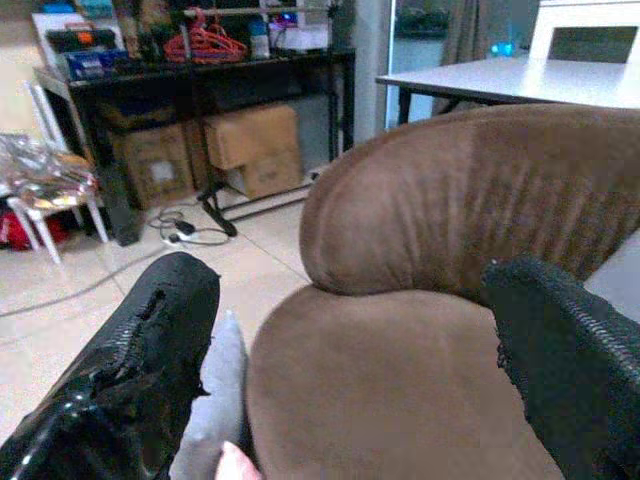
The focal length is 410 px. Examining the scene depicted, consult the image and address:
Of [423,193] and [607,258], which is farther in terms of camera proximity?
[423,193]

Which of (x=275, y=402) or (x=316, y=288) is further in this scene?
(x=316, y=288)

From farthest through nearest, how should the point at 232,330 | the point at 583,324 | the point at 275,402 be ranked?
1. the point at 232,330
2. the point at 275,402
3. the point at 583,324

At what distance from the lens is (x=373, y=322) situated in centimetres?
74.9

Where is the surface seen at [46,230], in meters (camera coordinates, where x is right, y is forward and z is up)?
(-1.103, 1.610, 0.026)

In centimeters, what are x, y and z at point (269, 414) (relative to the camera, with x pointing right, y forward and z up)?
(-8.0, 60.7, -26.5)

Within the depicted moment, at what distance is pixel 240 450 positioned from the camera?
1.984 ft

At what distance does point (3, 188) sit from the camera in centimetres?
174.2

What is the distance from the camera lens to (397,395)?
1.951ft

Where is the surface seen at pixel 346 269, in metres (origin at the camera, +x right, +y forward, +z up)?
(0.047, 0.817, -0.066)

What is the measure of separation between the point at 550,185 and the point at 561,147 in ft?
0.229

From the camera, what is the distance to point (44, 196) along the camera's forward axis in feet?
5.142

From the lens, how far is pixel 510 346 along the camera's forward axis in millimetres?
97

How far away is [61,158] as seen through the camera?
1607 millimetres

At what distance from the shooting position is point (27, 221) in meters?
1.728

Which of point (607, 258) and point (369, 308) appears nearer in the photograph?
point (607, 258)

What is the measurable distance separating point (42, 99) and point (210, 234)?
2.974 feet

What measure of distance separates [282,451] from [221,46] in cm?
150.8

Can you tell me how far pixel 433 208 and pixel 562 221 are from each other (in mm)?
222

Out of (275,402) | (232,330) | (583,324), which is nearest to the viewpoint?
(583,324)

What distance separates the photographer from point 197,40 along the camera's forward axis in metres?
1.601

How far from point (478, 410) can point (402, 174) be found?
0.435m

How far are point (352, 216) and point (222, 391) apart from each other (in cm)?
38.7
